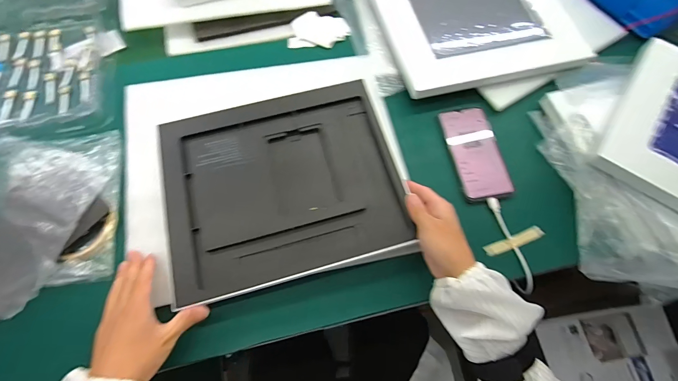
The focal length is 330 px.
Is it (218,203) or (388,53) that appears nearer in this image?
(218,203)

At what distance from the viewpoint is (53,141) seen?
441 millimetres

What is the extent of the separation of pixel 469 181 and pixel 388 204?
0.445 feet

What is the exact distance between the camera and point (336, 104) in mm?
463

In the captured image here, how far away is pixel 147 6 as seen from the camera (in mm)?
505

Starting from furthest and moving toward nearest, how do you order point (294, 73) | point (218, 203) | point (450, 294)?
point (294, 73), point (218, 203), point (450, 294)

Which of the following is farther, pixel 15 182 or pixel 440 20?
pixel 440 20

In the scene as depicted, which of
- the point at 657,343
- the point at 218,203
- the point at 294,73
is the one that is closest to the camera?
the point at 218,203

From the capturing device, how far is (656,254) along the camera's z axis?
1.283ft

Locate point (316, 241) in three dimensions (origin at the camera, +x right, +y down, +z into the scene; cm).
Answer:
(-2.7, 6.2, 40.0)

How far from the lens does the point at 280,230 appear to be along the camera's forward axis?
40.3 centimetres

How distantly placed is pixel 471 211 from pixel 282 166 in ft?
0.872

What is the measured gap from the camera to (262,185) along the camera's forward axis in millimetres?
421

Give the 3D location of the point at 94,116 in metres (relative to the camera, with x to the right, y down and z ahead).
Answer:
(-0.348, -0.105, 0.464)

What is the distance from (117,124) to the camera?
1.541 ft

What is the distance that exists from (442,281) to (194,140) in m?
0.360

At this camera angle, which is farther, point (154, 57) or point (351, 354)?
point (351, 354)

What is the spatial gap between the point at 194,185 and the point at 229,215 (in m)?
0.063

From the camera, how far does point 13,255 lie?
39.1cm

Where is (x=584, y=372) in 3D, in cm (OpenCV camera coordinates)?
(54.6, 40.4, 72.5)

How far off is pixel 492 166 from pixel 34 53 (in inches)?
28.58

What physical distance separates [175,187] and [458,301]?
358 millimetres

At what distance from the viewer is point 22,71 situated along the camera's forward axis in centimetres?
50.0
